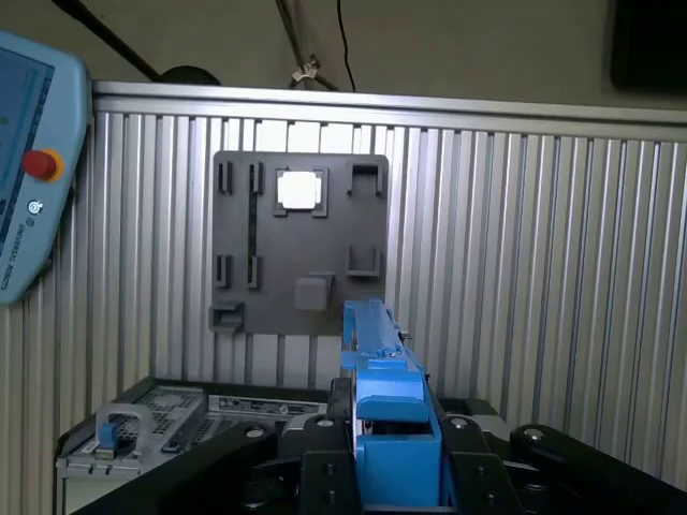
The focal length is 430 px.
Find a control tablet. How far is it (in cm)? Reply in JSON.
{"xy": [22, 215], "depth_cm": 48.1}
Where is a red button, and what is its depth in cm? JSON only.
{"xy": [40, 163], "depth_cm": 45.6}
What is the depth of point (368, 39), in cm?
130.7
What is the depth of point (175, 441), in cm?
39.1
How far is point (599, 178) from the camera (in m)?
0.52
